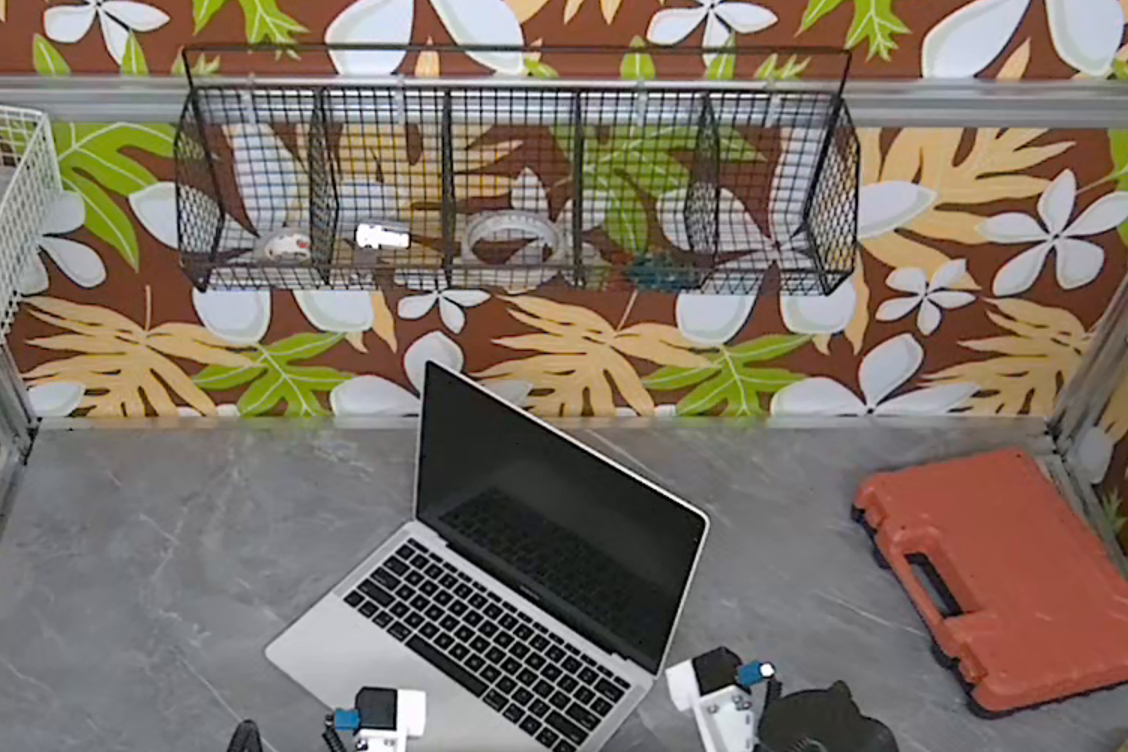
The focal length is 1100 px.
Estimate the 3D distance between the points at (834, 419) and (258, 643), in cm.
69.3
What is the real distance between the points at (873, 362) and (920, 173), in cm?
23.4
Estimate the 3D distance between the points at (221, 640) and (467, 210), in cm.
46.8
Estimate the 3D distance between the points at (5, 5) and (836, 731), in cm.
85.1
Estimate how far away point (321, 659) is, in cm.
103.0
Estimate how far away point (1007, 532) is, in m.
1.069
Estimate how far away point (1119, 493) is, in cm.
119.1
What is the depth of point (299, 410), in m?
1.264
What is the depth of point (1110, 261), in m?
1.096
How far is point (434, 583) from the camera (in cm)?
108.2
